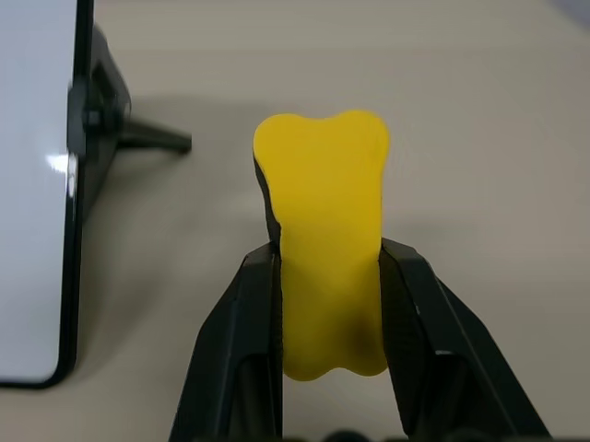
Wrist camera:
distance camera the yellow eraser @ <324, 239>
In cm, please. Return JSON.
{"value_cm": 8.9}
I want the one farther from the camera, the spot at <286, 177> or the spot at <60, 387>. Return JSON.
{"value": "spot at <60, 387>"}
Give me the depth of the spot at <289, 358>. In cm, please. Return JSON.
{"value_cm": 8.7}
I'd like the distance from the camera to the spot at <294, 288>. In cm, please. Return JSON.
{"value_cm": 8.8}
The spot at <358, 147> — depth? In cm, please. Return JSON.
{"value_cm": 9.4}
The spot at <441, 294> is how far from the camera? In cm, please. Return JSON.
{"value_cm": 6.9}
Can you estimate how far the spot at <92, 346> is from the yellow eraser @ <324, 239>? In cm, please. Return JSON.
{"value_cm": 12.8}
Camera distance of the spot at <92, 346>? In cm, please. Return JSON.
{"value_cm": 15.8}
